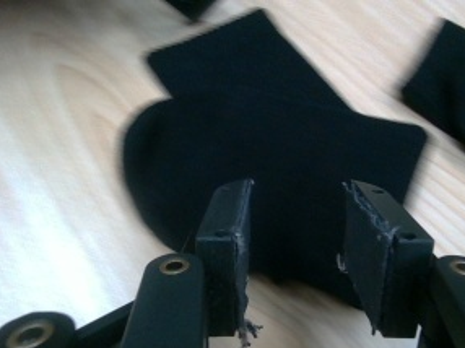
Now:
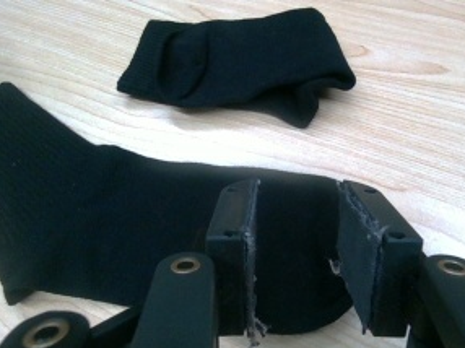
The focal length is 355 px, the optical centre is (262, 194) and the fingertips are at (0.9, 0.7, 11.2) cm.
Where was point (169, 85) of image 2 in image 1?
[457, 108]
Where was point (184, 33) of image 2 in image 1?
out of view
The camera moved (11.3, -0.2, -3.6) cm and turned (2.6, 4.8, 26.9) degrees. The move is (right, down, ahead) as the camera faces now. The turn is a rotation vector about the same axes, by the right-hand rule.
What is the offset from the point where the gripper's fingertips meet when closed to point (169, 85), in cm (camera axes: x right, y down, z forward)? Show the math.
Match in image 1: (457, 108)
Lens distortion: small
With the camera's turn undone = (457, 108) rotated by (-2.6, -4.8, -26.9) degrees = (366, 59)
Parallax in x = 366 - 169 = 197 px
Pixels from centre = 366 - 262 = 104 px
Depth = (focal length * move right - pixels from centre * move ahead) / parallax = (355 * 11.3 - 104 * (-3.6)) / 197 = (4011.5 - (-374.4)) / 197 = 4385.9 / 197 = 22.3 cm
Right of the camera = (x - centre x) * depth / focal length = (169 - 262) * 22.3 / 355 = -5.8 cm
Down from the camera = (y - centre y) * depth / focal length = (85 - 194) * 22.3 / 355 = -6.8 cm
Offset = (right, down, depth) - fingertips = (-5.8, -6.8, 22.3) - (0.9, 0.7, 11.2) = (-6.7, -7.5, 11.1) cm
If I closed now, would that point be between the fingertips? no
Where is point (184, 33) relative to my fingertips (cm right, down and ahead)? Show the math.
Match in image 1: out of view, so can't triangulate
Depth ≈ 23.7 cm
Right of the camera ≈ -5.3 cm
Down from the camera ≈ -10.9 cm
Offset = (right, down, depth) - fingertips = (-5.3, -10.9, 23.7) - (0.9, 0.7, 11.2) = (-6.2, -11.6, 12.5) cm
If I closed now, would that point be between the fingertips? no
